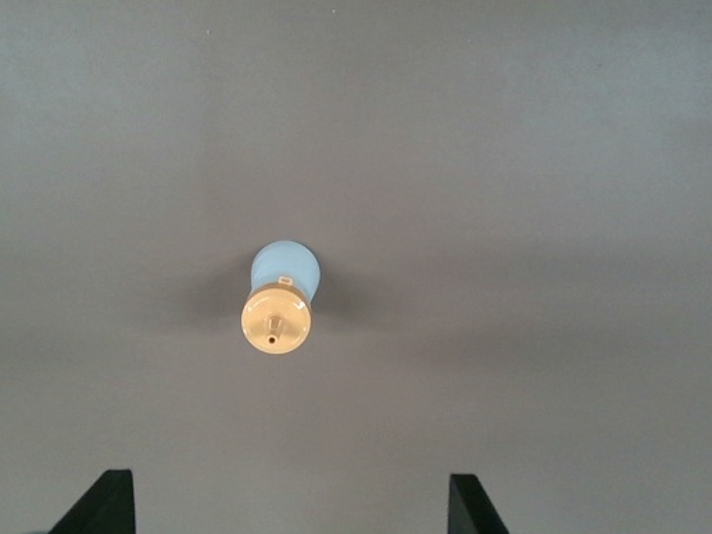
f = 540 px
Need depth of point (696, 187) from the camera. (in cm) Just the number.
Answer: 57.3
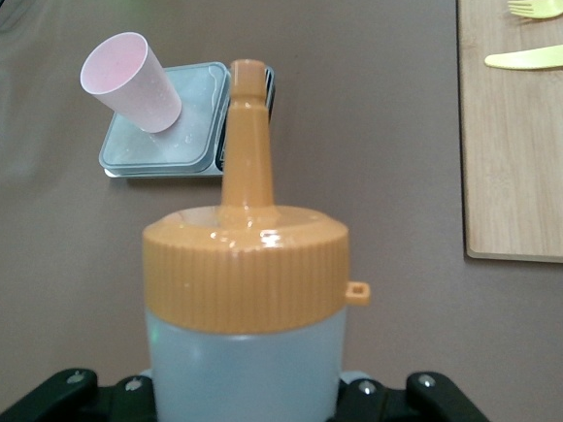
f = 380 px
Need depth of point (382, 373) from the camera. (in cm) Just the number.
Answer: 30.3
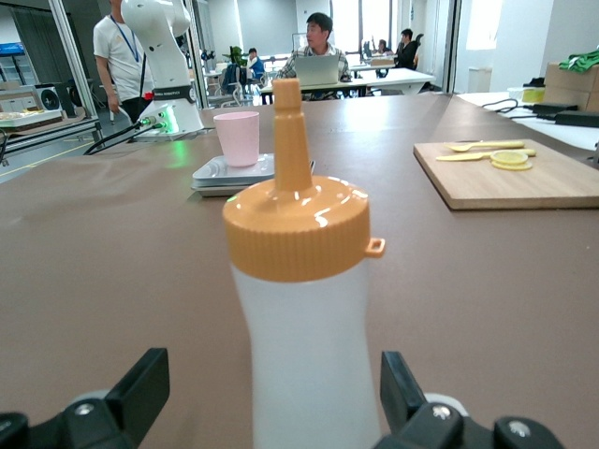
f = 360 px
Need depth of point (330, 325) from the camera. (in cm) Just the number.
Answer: 12.5
